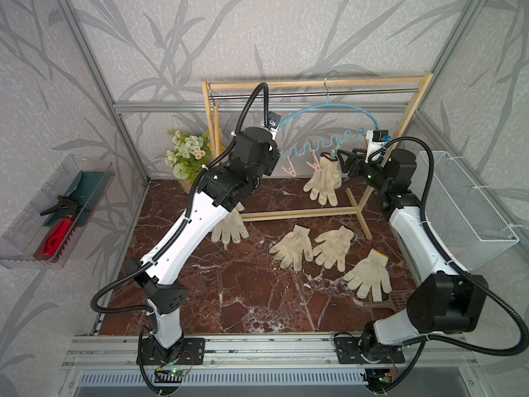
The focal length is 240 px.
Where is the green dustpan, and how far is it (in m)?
(87, 190), 0.782 m
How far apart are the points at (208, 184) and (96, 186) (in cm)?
43.3
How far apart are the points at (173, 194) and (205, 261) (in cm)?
40.5
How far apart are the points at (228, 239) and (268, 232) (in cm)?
21.5
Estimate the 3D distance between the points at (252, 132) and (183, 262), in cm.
28.5
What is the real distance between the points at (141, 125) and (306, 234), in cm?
83.9
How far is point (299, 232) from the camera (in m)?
1.023
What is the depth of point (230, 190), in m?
0.446
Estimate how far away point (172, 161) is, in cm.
92.3
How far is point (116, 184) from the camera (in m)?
1.024
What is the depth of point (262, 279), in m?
0.902
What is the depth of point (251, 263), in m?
0.942
